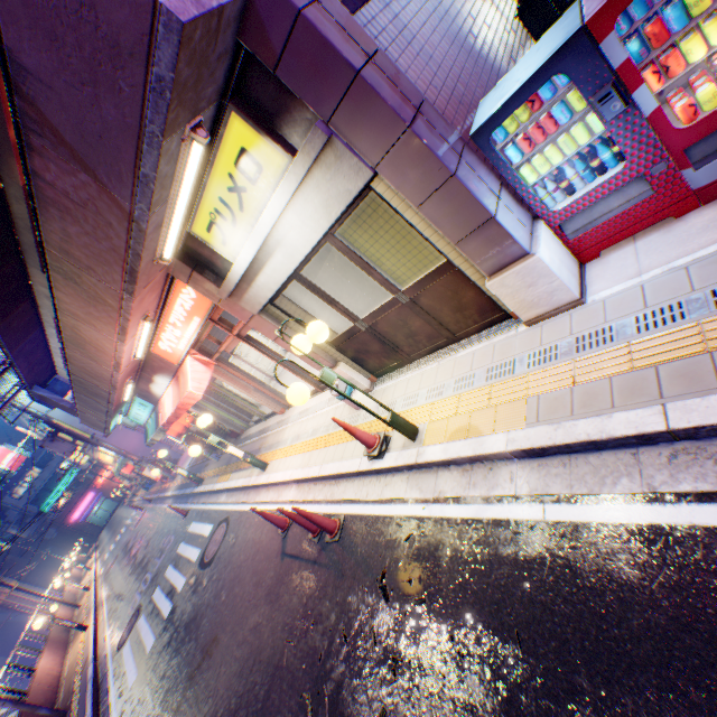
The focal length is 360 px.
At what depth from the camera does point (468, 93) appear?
452 cm

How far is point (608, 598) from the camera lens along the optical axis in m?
2.56

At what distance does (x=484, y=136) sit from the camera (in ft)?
11.6

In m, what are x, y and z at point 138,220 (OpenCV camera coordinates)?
(-2.40, -1.51, 3.91)

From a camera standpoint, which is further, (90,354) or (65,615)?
(65,615)

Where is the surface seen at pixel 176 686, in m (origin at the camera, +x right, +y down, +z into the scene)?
(-3.63, 6.53, 7.14)

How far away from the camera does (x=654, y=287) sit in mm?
3406

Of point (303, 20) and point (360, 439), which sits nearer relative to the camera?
point (303, 20)

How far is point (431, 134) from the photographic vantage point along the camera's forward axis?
11.0 feet

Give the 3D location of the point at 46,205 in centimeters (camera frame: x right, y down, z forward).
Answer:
(-363, -178, 418)

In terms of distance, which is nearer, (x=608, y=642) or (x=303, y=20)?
(x=608, y=642)

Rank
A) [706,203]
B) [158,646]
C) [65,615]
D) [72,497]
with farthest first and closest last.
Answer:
[72,497]
[65,615]
[158,646]
[706,203]

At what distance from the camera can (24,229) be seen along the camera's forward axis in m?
7.21

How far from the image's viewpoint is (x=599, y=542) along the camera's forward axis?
2.79 meters

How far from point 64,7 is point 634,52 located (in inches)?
166

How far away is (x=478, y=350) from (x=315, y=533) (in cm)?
407

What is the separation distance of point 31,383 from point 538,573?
1728cm

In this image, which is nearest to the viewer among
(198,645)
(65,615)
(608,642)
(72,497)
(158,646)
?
(608,642)

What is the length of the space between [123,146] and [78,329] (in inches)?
206

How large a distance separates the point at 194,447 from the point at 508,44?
34.0ft

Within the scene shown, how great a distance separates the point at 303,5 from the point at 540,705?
18.1 ft

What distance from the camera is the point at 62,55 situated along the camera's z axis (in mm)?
2676

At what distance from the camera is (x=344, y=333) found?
6.23m
